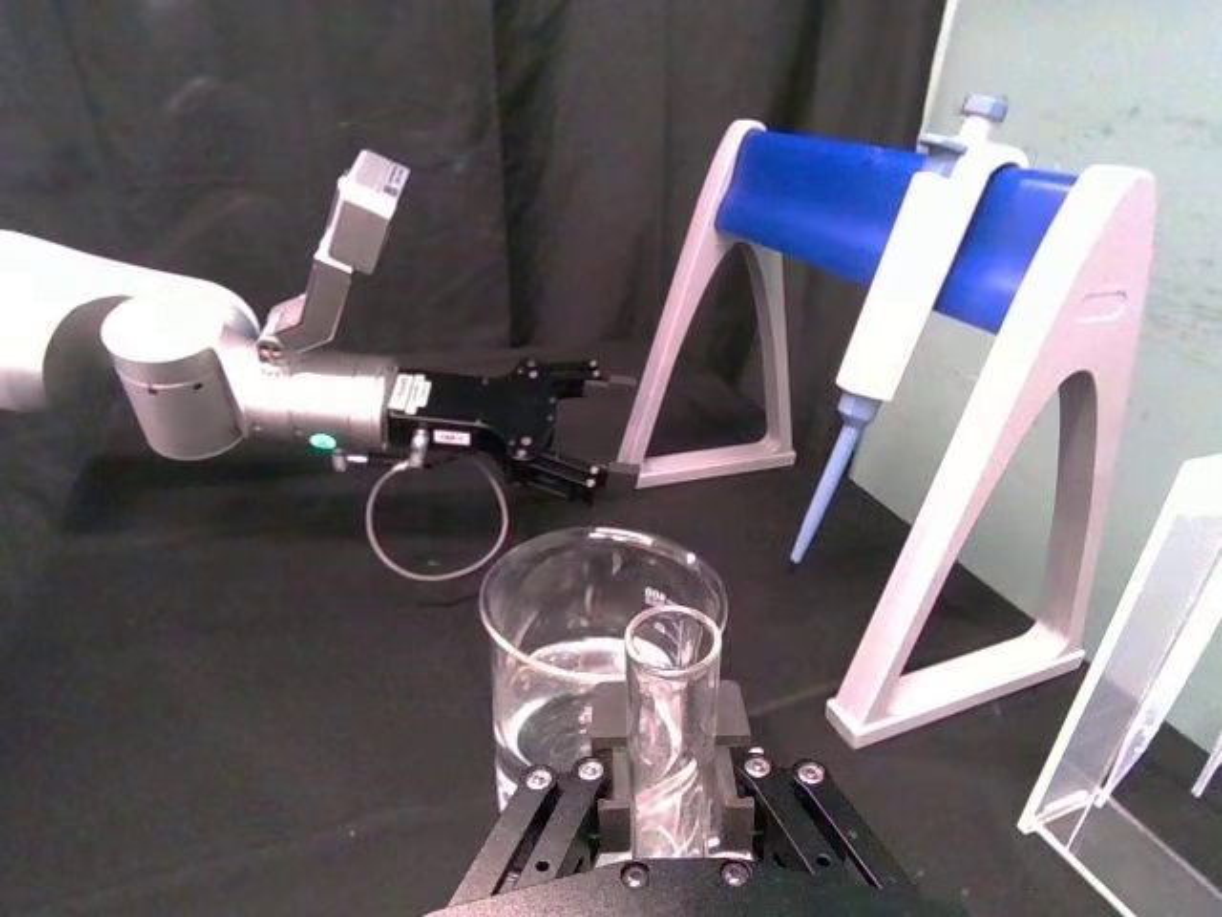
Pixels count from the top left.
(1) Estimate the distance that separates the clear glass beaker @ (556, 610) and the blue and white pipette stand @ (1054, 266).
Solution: 249 mm
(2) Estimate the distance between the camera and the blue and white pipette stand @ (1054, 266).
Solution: 297 mm
